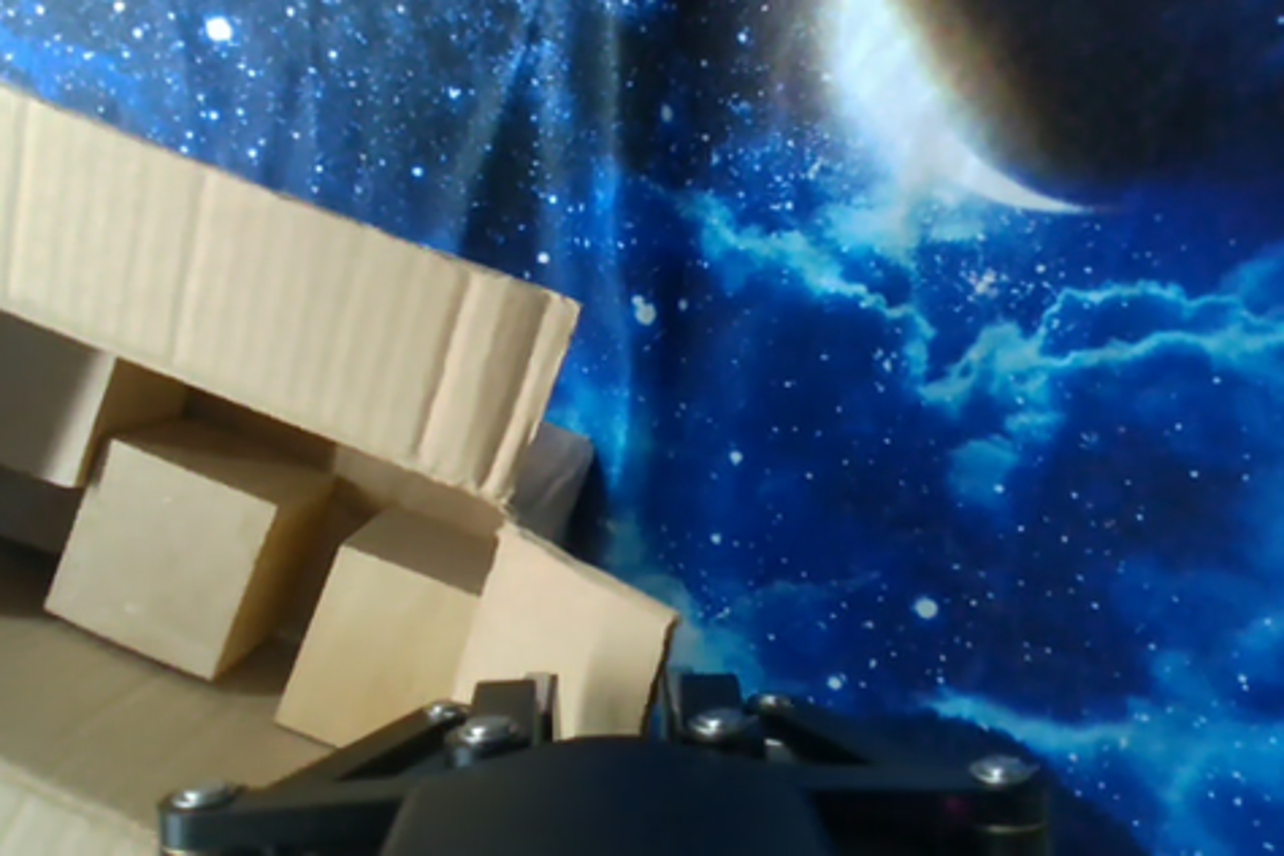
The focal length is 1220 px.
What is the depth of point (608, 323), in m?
0.422
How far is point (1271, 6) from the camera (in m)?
0.403
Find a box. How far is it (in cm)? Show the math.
Position in the image: (204, 505)
Edge pixels: (141, 650), (237, 435)
Size in pixels = √((237 − 141)² + (650 − 435)²) = 235 px
Actual size ≈ 7.4 cm
Distance = focal length × actual size ÷ size in pixels = 1220 × 7.4 ÷ 235 = 38.4 cm
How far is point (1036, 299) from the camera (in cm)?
41.4
